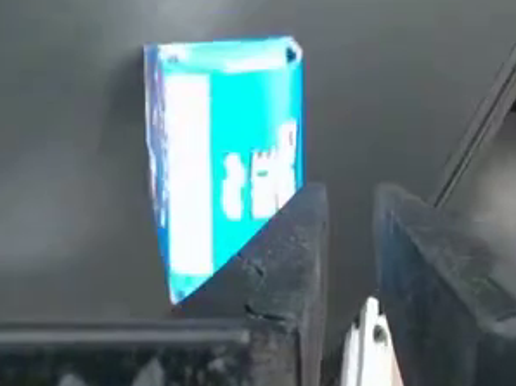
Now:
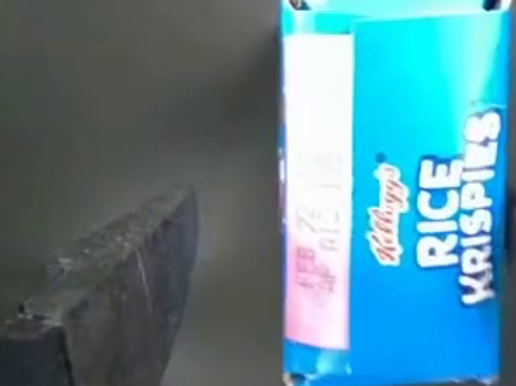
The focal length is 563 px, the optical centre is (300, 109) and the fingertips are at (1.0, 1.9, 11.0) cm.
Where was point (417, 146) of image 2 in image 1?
[250, 145]
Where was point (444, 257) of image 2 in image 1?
[268, 210]
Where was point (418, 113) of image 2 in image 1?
[249, 125]
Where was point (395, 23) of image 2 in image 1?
[234, 75]
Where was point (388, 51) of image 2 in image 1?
[230, 91]
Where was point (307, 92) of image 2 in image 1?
[181, 115]
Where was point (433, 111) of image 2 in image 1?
[258, 124]
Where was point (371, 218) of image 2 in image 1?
[221, 195]
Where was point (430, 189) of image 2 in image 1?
[258, 170]
